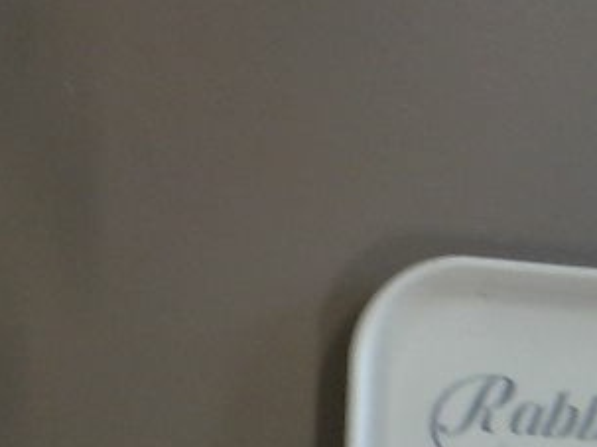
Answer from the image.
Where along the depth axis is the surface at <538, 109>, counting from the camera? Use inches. It's about 12.2 in away.
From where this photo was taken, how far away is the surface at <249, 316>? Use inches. Estimated at 11.3 in.
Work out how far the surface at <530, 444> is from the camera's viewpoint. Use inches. It's 11.9 in away.
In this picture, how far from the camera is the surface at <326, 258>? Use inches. Estimated at 11.5 in.
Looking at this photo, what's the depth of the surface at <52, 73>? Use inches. About 11.0 in.
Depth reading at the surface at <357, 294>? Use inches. It's roughly 11.6 in from the lens.
